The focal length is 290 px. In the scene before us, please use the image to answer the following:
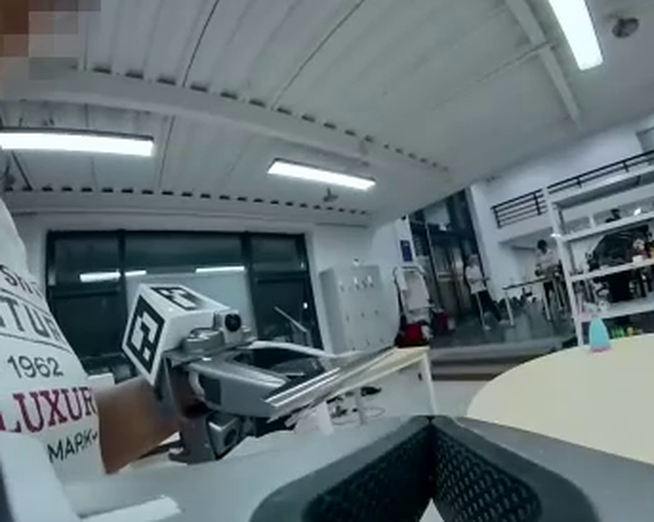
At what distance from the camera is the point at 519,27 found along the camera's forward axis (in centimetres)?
137.6

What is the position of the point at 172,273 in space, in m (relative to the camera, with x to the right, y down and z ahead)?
(-2.036, 0.154, 3.875)

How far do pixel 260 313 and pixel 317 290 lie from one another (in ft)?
2.88

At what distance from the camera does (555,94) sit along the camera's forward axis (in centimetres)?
195.6

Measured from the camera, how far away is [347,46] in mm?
1753

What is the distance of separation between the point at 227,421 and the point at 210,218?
13.144ft

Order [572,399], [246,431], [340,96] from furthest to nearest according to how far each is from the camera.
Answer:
1. [340,96]
2. [572,399]
3. [246,431]

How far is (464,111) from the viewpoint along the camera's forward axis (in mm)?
2393

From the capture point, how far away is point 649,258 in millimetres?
1482

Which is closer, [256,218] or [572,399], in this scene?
[572,399]

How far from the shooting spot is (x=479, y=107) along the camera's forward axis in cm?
232.3

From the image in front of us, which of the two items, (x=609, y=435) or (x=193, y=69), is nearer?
(x=609, y=435)

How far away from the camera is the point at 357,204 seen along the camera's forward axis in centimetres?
459.3

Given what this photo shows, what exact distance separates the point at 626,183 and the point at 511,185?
364.5 centimetres

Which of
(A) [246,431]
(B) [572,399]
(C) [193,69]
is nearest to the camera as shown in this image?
(A) [246,431]

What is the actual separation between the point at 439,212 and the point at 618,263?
3.54 m

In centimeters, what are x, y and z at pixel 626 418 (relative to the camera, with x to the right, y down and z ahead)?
(58.4, 34.6, 33.3)

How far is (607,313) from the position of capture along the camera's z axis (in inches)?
68.51

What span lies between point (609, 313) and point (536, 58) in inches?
93.87

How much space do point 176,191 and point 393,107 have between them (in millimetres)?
2668

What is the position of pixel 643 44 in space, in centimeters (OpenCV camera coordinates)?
(240.0, -193.2, 107.6)

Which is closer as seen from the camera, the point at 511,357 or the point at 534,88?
the point at 534,88

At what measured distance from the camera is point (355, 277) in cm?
418.8
